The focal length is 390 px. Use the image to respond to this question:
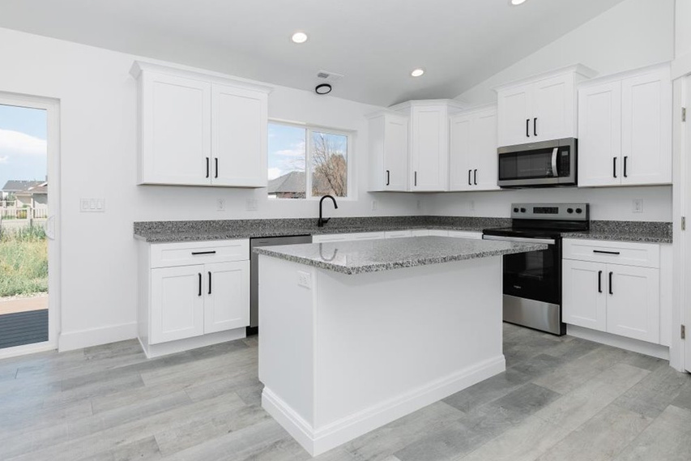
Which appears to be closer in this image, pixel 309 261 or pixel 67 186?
pixel 309 261

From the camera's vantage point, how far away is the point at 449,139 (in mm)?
4721

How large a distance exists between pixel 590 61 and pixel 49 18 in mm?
4636

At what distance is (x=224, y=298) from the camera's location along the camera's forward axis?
10.8ft

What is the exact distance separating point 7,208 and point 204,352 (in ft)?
6.08

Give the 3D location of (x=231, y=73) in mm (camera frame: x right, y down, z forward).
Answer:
(-1112, -1530, 3783)

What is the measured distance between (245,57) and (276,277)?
245cm

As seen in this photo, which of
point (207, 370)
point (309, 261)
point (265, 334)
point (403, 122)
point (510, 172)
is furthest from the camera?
point (403, 122)

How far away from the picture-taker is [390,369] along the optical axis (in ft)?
6.93

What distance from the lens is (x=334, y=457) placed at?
1800 mm

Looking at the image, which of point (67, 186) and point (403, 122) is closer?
point (67, 186)

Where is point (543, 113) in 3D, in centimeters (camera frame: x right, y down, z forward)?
(187, -111, 370)

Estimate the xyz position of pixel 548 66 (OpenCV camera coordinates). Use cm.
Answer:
(215, -173, 413)

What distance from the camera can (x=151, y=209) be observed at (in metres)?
3.48

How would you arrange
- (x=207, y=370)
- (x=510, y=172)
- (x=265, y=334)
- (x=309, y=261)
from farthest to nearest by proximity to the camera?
(x=510, y=172), (x=207, y=370), (x=265, y=334), (x=309, y=261)

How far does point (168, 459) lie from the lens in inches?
70.1

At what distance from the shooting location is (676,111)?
2.70m

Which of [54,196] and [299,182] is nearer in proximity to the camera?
[54,196]

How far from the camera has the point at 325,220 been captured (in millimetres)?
4560

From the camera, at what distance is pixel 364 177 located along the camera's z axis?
497cm

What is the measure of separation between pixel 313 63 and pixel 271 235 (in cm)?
179

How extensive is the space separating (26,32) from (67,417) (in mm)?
2746

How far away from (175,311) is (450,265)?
211 centimetres
